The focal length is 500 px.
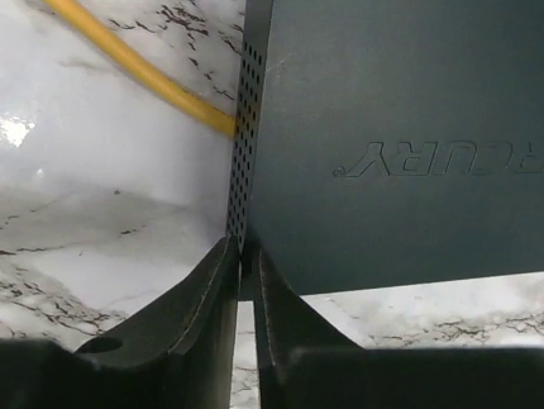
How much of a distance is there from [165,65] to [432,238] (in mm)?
101

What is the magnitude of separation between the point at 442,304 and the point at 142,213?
0.450 ft

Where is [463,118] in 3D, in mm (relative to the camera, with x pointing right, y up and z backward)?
(56, 25, -146)

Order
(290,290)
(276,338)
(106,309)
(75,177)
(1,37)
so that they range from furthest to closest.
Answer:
(106,309)
(75,177)
(1,37)
(290,290)
(276,338)

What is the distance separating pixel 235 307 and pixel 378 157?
0.201ft

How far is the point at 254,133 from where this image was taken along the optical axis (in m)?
0.132

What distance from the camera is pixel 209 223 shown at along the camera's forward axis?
0.171 meters

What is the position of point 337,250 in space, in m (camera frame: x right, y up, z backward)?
(0.020, -0.014, -0.155)

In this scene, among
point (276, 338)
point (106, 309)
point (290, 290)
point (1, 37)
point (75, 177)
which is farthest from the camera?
point (106, 309)

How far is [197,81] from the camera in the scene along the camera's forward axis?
0.152 meters

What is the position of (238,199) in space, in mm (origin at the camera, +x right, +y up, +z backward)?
(-10, 2, -151)

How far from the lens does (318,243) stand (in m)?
0.152

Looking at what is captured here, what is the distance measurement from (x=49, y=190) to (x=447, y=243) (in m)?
0.129

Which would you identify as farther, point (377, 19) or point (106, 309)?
point (106, 309)

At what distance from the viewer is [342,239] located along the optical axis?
153 millimetres

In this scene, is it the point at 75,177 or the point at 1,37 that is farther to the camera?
the point at 75,177

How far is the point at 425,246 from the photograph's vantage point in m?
0.165

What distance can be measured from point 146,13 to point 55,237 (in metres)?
0.075

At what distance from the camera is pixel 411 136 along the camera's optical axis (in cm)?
14.3

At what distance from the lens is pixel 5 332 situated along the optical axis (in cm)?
16.4

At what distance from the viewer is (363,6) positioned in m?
0.122

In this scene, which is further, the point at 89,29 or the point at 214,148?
the point at 214,148

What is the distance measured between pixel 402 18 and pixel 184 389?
0.103m
